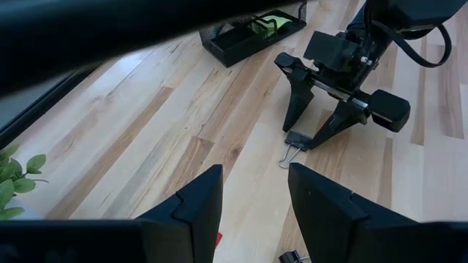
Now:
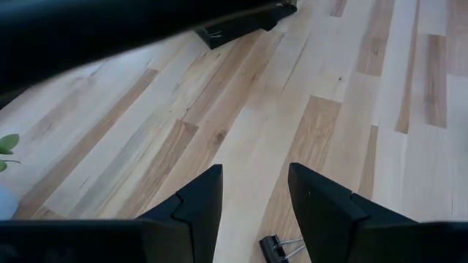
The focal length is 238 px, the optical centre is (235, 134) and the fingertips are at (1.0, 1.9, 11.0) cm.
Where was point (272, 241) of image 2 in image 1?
[292, 256]
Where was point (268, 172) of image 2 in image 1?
[284, 186]
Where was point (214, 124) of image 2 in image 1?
[229, 140]
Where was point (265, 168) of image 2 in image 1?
[281, 183]
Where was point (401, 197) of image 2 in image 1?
[422, 209]
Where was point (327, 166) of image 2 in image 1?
[343, 179]
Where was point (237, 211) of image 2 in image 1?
[255, 227]
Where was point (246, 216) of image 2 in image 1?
[264, 232]
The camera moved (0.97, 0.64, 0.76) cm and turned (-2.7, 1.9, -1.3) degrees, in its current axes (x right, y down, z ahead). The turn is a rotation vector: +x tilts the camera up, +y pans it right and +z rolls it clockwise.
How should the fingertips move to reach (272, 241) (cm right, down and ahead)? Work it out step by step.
Match in image 1: (292, 256)
Lens distortion: small
Without the rotation = (292, 256) rotated by (2.7, -1.9, 1.3) degrees = (280, 242)
Shift in x = 280 − 272 = 8 px, too small to triangulate
Depth by eye ≈ 24.5 cm
Right of the camera = (x − centre x) × depth ÷ focal length = (272 − 235) × 24.5 ÷ 238 = 3.8 cm
Down from the camera = (y − centre y) × depth ÷ focal length = (241 − 134) × 24.5 ÷ 238 = 11.0 cm
From the fingertips = (right, down, depth) − fingertips = (3.8, 11.0, 24.5) − (1.0, 1.9, 11.0) = (2.8, 9.1, 13.5) cm
Between the fingers? no
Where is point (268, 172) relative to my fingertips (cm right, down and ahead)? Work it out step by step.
Match in image 1: (284, 186)
Lens distortion: small
Without the rotation = (284, 186) rotated by (2.7, -1.9, 1.3) degrees = (274, 175)
Shift in x = 274 − 268 = 6 px, too small to triangulate
Depth by eye ≈ 30.0 cm
Right of the camera = (x − centre x) × depth ÷ focal length = (268 − 235) × 30.0 ÷ 238 = 4.2 cm
Down from the camera = (y − centre y) × depth ÷ focal length = (172 − 134) × 30.0 ÷ 238 = 4.8 cm
From the fingertips = (right, down, depth) − fingertips = (4.2, 4.8, 30.0) − (1.0, 1.9, 11.0) = (3.2, 2.9, 19.0) cm
Between the fingers? no
